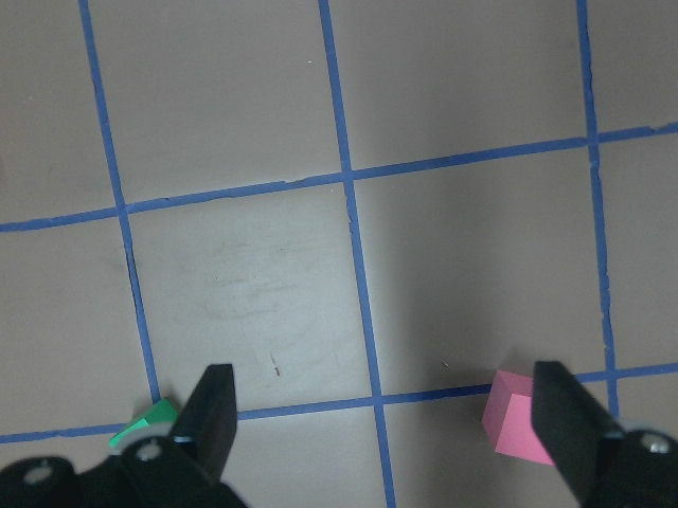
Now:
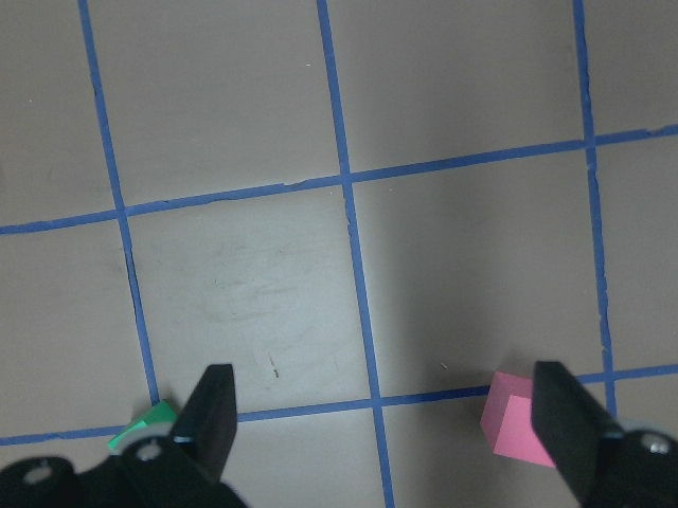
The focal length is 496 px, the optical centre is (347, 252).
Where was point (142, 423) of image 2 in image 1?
[143, 422]
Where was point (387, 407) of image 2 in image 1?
[388, 406]
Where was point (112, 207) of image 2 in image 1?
[113, 205]
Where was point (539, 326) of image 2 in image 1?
[541, 324]
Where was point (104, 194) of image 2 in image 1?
[104, 191]
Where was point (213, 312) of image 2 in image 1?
[214, 310]
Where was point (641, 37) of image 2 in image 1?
[644, 34]
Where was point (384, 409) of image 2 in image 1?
[385, 407]
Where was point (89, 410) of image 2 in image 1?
[90, 407]
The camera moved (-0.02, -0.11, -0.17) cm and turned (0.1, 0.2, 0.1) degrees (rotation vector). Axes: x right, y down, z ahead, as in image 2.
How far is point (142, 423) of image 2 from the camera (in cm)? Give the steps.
Match in image 1: (143, 422)
Lens distortion: small
Without the rotation = (143, 422) rotated by (-0.1, -0.2, -0.1) degrees = (141, 424)
Disparity in x = 141 - 142 = -1 px, too small to triangulate
Depth by eye ~ 49.6 cm
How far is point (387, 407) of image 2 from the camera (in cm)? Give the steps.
Match in image 1: (388, 406)
Lens distortion: small
Without the rotation = (388, 406) rotated by (-0.1, -0.2, -0.1) degrees = (387, 407)
Disparity in x = 387 - 387 = 0 px, too small to triangulate
Depth by eye ~ 52.3 cm
